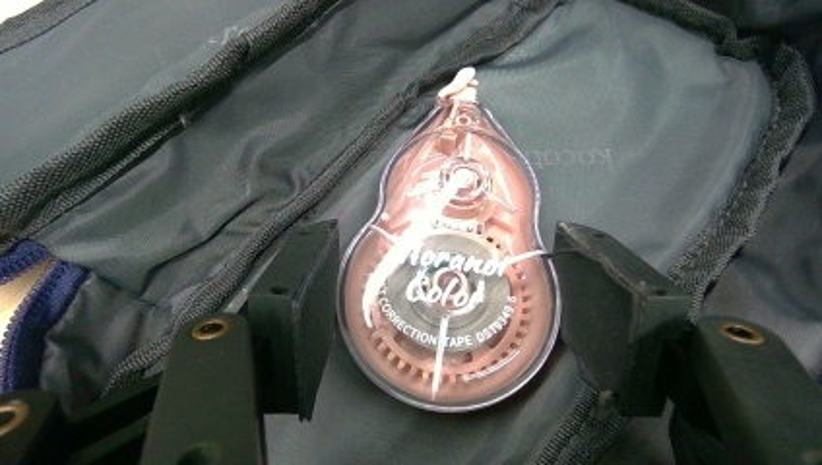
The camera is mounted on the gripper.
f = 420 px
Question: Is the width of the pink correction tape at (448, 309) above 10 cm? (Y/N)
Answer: N

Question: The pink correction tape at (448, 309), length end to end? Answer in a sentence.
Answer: The length of the pink correction tape at (448, 309) is about 6.5 cm.

